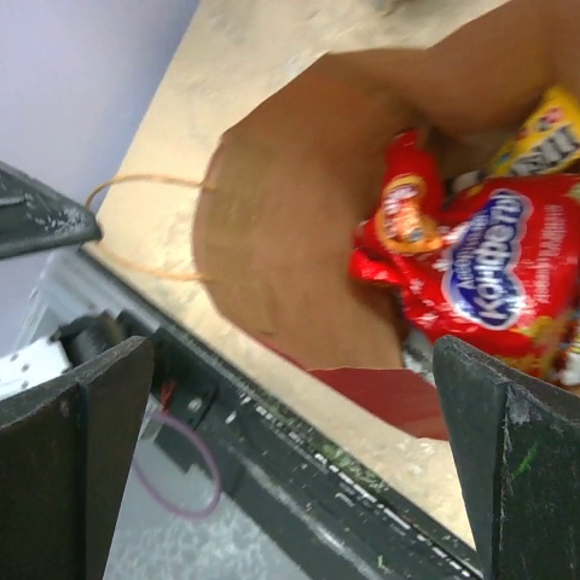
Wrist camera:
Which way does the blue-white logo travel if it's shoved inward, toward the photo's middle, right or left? Left
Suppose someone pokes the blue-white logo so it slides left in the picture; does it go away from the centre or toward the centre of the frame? Toward the centre
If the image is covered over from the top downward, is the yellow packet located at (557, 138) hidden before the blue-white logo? Yes
